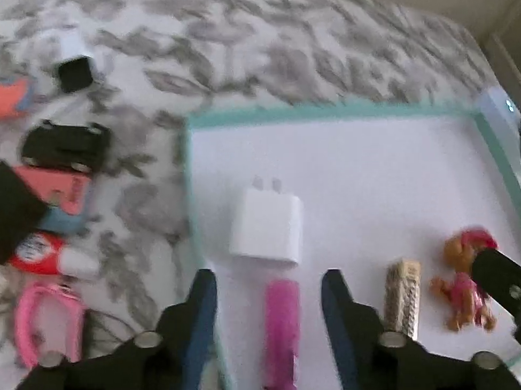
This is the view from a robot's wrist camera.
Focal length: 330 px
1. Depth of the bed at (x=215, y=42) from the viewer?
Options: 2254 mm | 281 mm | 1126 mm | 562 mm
281 mm
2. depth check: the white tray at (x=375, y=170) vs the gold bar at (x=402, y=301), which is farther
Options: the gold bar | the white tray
the white tray
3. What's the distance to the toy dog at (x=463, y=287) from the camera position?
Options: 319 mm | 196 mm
196 mm
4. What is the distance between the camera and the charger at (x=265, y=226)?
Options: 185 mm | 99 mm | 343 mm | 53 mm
185 mm
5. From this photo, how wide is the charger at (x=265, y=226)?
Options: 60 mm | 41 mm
41 mm
